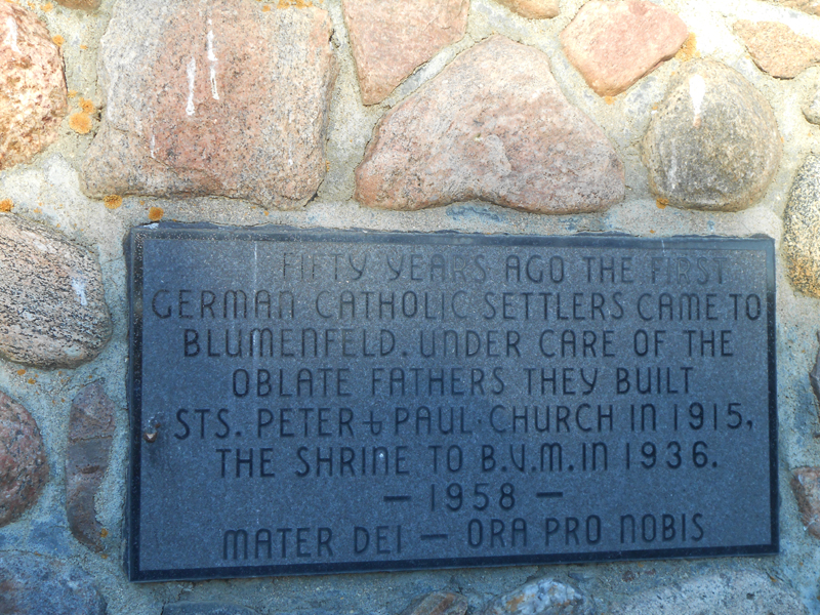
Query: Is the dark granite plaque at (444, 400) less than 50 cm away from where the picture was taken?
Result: no
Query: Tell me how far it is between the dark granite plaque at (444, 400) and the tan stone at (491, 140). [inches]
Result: 9.8 in
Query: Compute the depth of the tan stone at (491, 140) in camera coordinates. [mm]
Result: 803 mm
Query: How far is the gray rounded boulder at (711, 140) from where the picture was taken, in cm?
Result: 82.5 cm
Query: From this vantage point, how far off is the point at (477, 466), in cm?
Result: 79.9 cm
